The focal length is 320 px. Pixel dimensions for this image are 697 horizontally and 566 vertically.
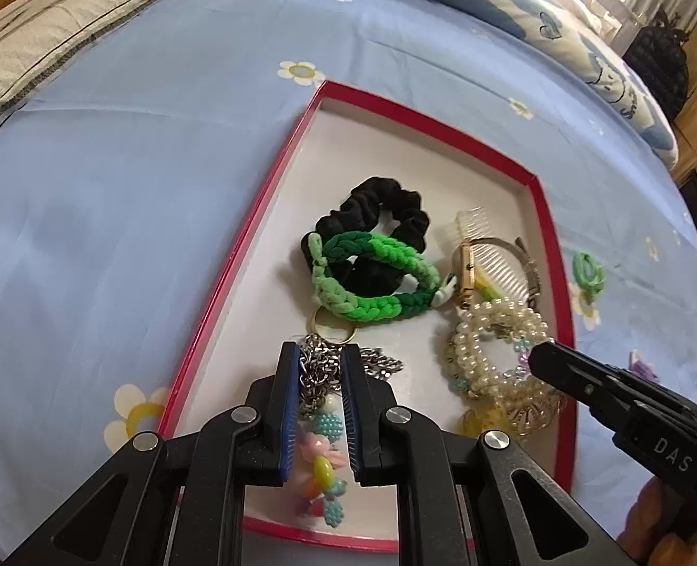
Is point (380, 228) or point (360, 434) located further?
point (380, 228)

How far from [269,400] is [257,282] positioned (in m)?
0.085

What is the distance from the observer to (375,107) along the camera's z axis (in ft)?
0.781

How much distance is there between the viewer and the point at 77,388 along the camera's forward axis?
4.16 inches

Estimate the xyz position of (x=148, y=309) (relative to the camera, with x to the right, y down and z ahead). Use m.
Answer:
(-0.096, 0.013, 0.136)

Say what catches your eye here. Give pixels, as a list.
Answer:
- silver chain [376, 364]

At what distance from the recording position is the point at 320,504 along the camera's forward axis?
0.107 meters

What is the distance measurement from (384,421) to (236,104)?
0.794 feet

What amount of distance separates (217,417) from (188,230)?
0.402 ft

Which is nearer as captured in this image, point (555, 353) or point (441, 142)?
point (555, 353)

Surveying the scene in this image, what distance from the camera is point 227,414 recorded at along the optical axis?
74mm

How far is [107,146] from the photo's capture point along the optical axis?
0.549ft

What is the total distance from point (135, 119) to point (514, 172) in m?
0.323

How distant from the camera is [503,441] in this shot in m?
0.066

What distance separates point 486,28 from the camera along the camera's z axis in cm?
53.7

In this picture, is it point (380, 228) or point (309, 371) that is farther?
point (380, 228)

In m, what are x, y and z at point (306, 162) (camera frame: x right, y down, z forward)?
(-0.028, -0.081, 0.207)

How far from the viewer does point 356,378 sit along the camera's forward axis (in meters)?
0.097
